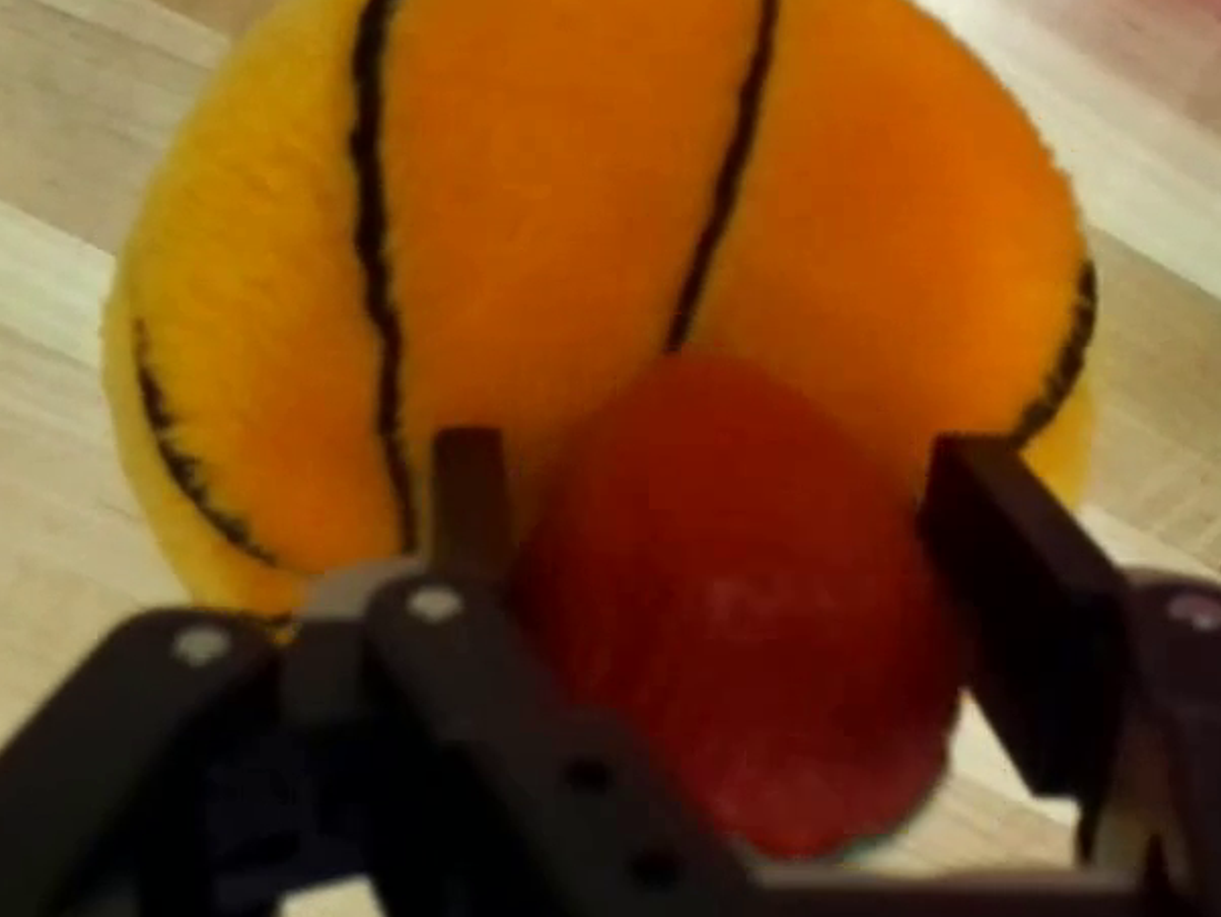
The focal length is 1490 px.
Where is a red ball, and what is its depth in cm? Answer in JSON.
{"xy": [749, 627], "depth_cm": 13.6}
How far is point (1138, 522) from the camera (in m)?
0.34
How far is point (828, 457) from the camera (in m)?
0.15
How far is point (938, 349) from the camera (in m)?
0.17
